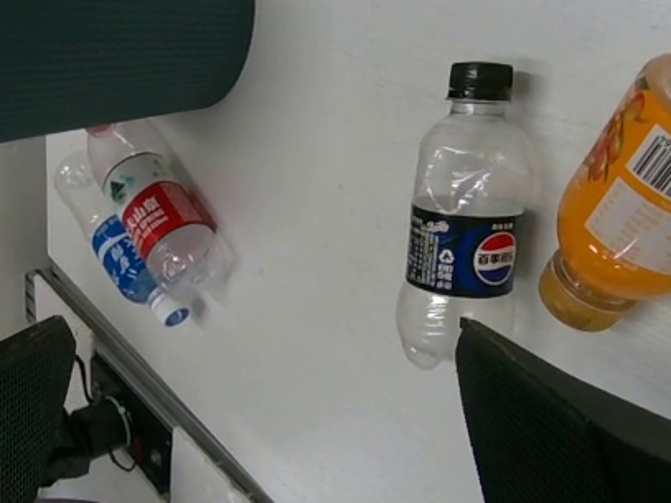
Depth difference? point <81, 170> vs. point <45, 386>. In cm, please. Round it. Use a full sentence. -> Along the optical axis, point <81, 170> is offset behind point <45, 386> by 50 centimeters.
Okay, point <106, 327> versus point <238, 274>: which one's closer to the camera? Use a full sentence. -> Looking at point <106, 327> and point <238, 274>, the camera sits closer to point <238, 274>.
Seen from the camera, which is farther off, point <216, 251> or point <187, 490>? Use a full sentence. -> For point <216, 251> versus point <187, 490>, the deeper object is point <187, 490>.
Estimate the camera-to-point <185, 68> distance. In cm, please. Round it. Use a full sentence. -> Along the camera's viewing axis, point <185, 68> is 46 centimeters out.
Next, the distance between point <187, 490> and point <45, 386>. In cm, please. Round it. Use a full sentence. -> In the real scene, point <187, 490> and point <45, 386> are separated by 61 centimeters, point to point.
